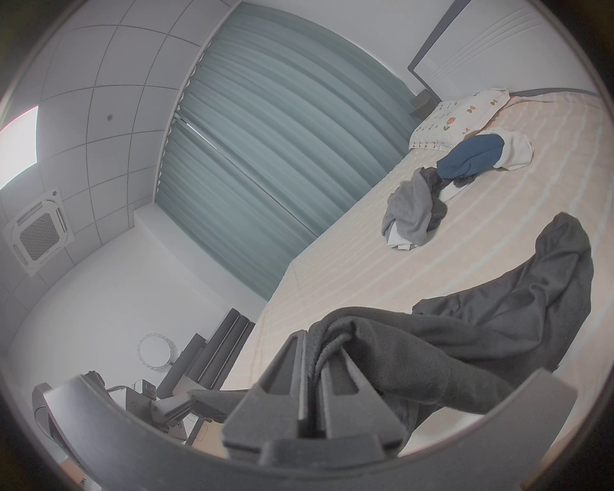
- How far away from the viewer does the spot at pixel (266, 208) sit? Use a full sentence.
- Seen from the camera, the spot at pixel (266, 208) lies at a depth of 186.7 centimeters.
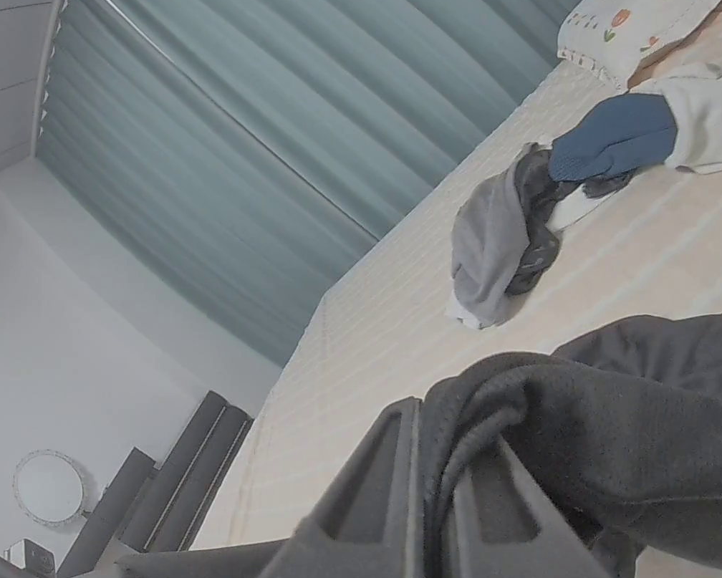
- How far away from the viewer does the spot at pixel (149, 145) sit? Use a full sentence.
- Seen from the camera, the spot at pixel (149, 145) lies at a depth of 206.8 centimeters.
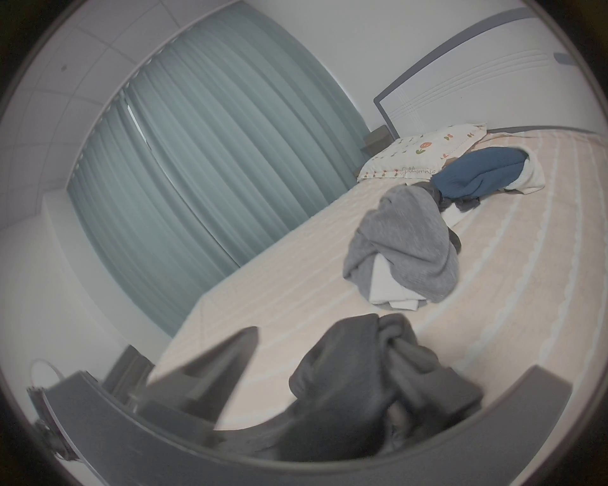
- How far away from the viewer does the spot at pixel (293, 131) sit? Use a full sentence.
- Seen from the camera, the spot at pixel (293, 131) lies at a depth of 116.5 centimeters.
